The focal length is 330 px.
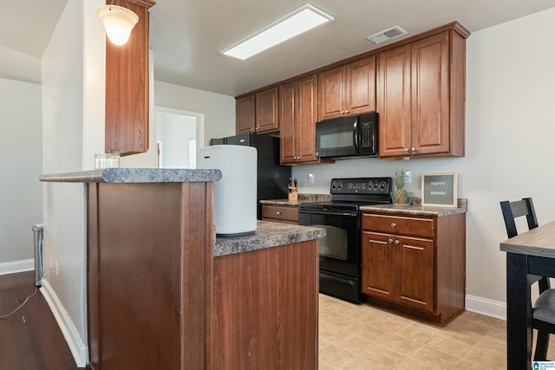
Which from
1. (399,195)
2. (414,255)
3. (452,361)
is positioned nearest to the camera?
(452,361)

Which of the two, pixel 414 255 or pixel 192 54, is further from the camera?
pixel 192 54

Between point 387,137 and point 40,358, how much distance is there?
3.17m

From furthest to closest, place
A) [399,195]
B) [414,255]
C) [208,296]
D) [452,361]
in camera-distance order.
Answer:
[399,195] > [414,255] > [452,361] > [208,296]

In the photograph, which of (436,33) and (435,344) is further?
(436,33)

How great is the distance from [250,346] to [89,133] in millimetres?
1638

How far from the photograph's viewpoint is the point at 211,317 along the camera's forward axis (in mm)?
1008

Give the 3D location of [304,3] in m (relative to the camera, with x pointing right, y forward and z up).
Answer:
(0.19, 2.32, 1.30)

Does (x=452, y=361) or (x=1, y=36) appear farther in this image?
(x=1, y=36)

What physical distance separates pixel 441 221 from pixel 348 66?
1.83 metres

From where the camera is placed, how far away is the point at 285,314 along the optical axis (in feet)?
4.08

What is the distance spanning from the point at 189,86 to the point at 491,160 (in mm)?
3559

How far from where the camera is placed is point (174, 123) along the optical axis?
724cm

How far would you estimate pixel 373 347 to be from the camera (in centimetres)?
221

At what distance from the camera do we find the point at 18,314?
9.10 ft

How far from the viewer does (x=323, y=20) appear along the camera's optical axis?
99.4 inches

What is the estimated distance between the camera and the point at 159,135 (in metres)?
7.59

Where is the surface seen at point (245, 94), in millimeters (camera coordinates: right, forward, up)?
(-456, 4688, 1312)

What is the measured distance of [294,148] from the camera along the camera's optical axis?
398cm

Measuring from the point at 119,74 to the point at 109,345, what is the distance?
1.66 meters

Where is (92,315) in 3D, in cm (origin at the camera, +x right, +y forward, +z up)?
(-107, 188, -76)

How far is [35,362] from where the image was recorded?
2.07 meters

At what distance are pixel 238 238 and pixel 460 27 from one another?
8.85 feet
